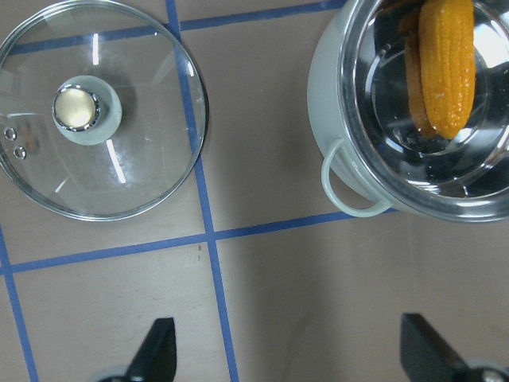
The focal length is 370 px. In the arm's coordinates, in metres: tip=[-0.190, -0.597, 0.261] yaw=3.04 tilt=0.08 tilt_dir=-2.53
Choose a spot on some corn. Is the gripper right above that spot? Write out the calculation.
Corn: pixel (446, 20)
Spot straight below the gripper: (255, 227)
Gap right in the picture ≈ 0.172 m
Gap up in the picture ≈ 0.197 m
Picture right, in the arm's axes = (cos(yaw), sin(yaw)) = (cos(3.04), sin(3.04)) = (-0.995, 0.101)
Picture up, in the arm's axes = (-sin(yaw), cos(yaw)) = (-0.101, -0.995)
Move = gap right × picture right + gap up × picture up = 0.172 × (-0.995, 0.101) + 0.197 × (-0.101, -0.995) = (-0.191, -0.179) m
Goal = tip + move = (-0.190, -0.597) + (-0.191, -0.179) = (-0.381, -0.776) m
Length of the move = √((-0.191)² + (-0.179)²) = 0.262 m
Lined up (within 0.02 m)? 0.262 ≥ 0.02, so no
